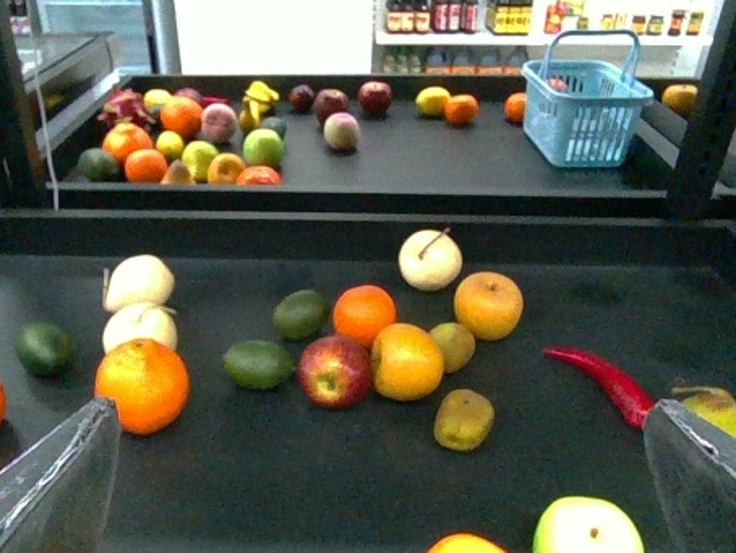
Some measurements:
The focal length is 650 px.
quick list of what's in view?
assorted fruit, a chilli, a basket, stocked shelves

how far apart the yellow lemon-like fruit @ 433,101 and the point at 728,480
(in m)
1.615 metres

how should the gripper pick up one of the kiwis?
Close slowly around its sides with light force so it doesn't bruise.

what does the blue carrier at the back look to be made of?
It looks like molded plastic.

